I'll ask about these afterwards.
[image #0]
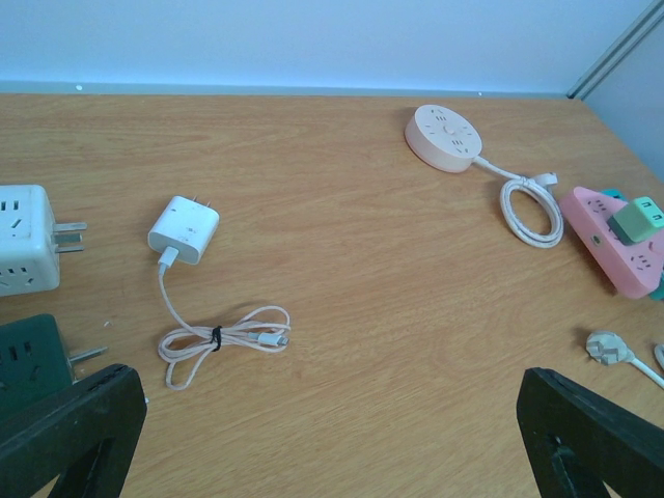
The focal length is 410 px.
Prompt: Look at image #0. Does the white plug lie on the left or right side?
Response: Left

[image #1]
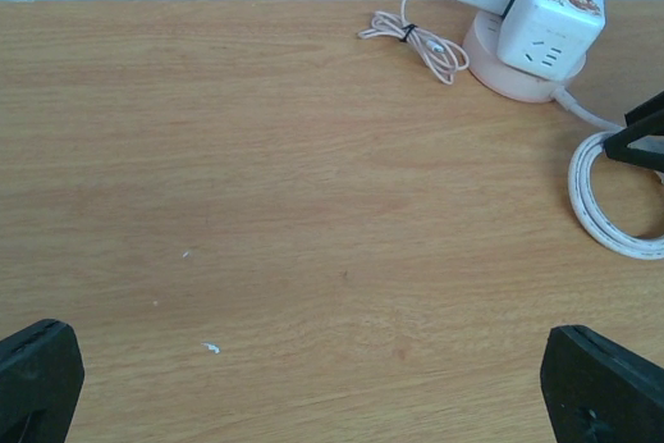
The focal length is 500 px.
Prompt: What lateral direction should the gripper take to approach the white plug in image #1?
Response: Right

